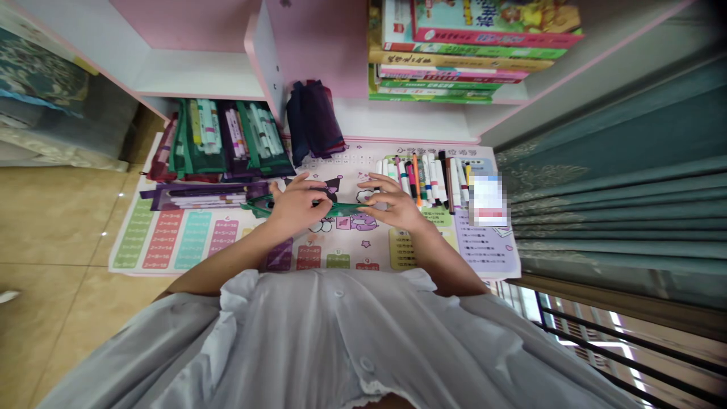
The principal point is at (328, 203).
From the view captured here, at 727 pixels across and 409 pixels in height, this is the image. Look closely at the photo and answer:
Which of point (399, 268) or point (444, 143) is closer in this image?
point (399, 268)

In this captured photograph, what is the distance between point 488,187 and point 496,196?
0.031 metres

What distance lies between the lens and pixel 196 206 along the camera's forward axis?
353 millimetres

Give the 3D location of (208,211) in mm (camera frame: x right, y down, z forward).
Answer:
(-251, 21, 369)

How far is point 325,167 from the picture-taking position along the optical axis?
409 mm

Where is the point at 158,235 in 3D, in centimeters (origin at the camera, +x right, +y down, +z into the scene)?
(-34.1, 8.4, 35.3)

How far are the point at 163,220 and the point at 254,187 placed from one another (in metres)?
0.204

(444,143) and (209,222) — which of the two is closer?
(209,222)

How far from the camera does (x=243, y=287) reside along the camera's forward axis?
0.662 ft

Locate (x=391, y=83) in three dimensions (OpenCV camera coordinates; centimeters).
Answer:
(9.7, -24.8, 27.1)

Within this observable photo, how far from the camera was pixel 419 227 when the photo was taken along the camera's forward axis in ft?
0.945

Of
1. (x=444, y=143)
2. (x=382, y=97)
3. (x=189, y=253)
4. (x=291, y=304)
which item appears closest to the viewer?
(x=291, y=304)

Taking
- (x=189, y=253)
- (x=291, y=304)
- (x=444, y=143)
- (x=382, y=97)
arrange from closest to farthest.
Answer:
(x=291, y=304) < (x=382, y=97) < (x=189, y=253) < (x=444, y=143)

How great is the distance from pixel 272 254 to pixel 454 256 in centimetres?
33.2

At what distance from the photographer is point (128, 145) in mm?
1052

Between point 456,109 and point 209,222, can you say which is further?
point 456,109

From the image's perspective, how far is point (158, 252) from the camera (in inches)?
13.54

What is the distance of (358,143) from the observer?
430mm

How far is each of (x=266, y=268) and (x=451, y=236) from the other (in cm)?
39.7

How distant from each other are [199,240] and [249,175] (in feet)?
0.656

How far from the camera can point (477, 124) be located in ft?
1.489

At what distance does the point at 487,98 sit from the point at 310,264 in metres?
0.516

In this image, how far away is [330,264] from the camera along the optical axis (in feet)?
1.157
